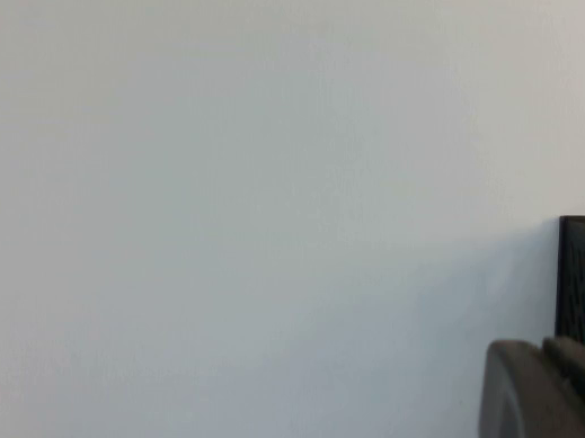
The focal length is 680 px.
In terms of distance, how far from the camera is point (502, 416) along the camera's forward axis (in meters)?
0.104

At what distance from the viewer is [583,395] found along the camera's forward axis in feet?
0.310

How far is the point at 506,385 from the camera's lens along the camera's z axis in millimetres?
100

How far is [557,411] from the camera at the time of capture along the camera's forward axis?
8.6cm
